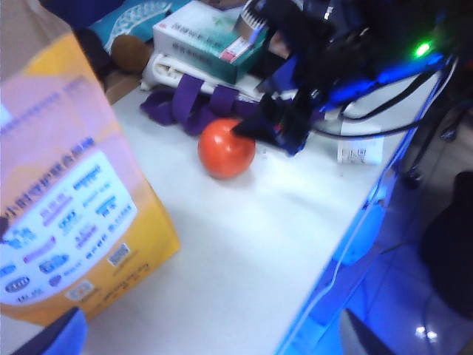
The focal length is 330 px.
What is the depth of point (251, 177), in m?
0.467
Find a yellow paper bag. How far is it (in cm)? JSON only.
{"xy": [70, 214], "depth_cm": 23.7}
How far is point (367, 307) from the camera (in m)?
1.109
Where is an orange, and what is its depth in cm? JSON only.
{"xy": [226, 149], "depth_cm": 41.8}
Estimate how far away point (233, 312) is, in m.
0.356
